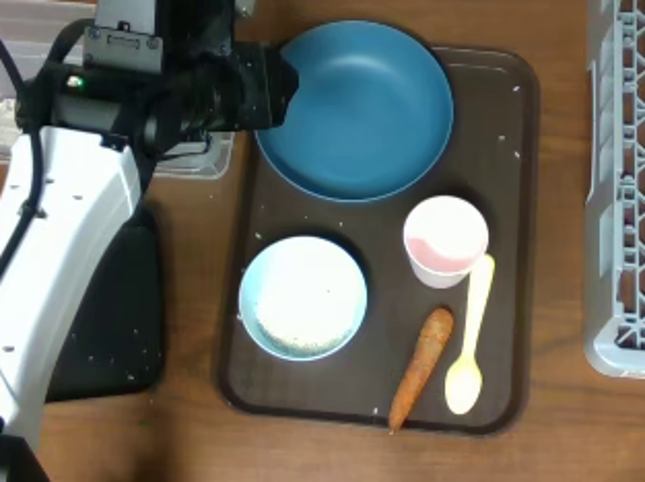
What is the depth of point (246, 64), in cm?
69.2
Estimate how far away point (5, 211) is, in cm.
49.4
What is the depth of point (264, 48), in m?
0.68
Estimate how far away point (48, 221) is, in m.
0.49
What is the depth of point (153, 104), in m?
0.56
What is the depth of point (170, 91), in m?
0.59
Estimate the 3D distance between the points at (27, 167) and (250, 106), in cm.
21.9
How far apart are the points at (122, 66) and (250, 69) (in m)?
0.12
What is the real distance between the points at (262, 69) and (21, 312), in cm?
29.1
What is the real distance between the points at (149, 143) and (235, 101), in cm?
15.0
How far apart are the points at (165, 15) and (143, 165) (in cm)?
10.6
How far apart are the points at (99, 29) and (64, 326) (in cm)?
19.6
